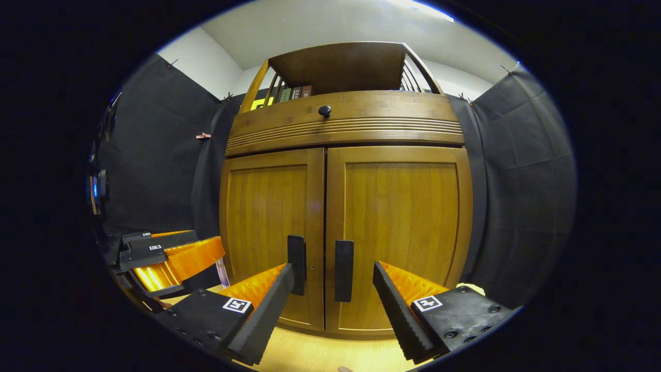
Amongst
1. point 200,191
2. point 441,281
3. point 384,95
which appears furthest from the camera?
point 200,191

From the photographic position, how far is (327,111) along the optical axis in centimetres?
31.7

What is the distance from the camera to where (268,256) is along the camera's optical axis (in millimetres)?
315

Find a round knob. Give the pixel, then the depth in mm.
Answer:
(325, 110), 316 mm

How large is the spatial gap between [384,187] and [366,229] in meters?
0.090

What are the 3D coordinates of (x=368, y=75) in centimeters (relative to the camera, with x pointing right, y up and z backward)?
(20.0, 69.3, -67.3)

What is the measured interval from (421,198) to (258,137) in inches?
15.36

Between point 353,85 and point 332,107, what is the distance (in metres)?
0.651

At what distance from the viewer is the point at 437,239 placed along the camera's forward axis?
24.4 cm

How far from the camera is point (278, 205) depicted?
12.79 inches

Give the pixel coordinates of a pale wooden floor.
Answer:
[320, 354]

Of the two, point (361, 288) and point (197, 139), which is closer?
point (361, 288)

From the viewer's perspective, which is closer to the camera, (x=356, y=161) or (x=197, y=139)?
(x=356, y=161)

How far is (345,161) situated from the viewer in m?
0.301

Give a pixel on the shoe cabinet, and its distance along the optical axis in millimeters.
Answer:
(343, 206), 292 millimeters

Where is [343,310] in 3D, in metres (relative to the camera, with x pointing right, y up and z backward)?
(0.025, -0.295, -0.269)

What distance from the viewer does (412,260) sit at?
9.86 inches

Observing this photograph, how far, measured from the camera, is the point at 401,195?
0.892 ft

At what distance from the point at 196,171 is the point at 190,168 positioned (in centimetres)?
5.9

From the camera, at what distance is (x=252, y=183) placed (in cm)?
34.8
